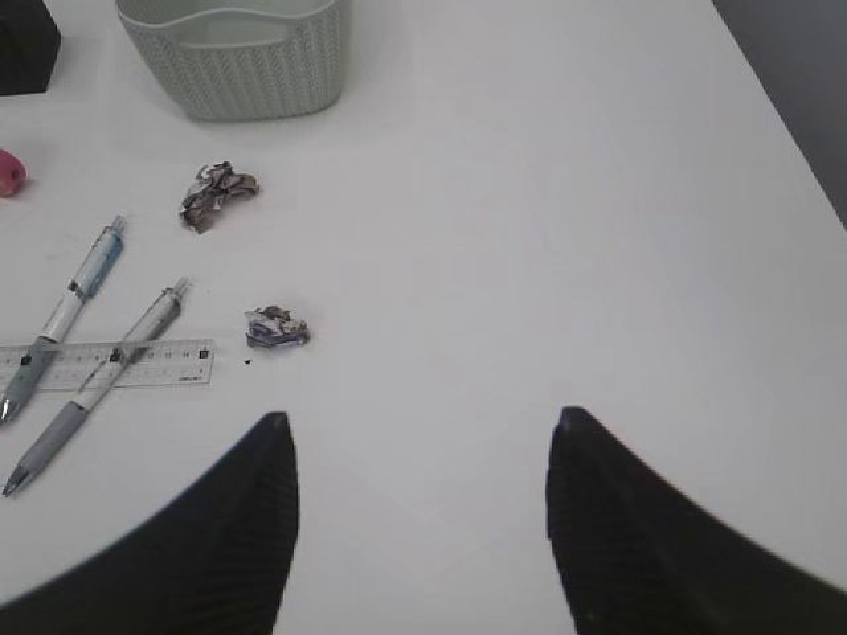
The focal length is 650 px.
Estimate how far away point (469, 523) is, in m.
0.336
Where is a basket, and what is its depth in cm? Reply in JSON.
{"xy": [233, 60], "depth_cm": 42.5}
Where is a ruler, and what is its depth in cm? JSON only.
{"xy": [168, 363], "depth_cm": 37.7}
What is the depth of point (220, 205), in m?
0.443
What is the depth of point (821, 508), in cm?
34.0
